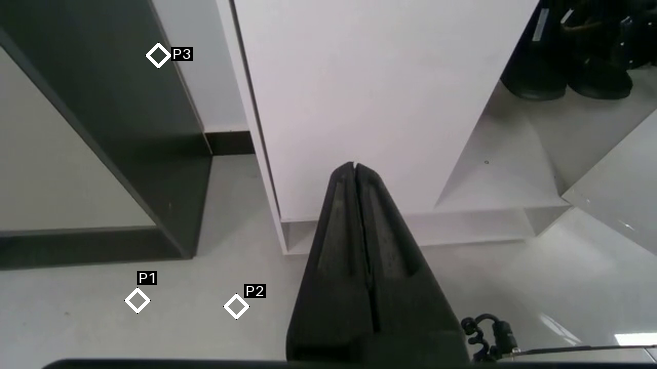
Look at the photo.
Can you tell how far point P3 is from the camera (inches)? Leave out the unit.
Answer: 17.2
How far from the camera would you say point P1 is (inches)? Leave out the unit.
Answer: 19.5
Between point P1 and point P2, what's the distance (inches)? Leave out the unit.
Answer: 5.9
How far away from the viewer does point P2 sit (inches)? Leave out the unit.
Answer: 19.3
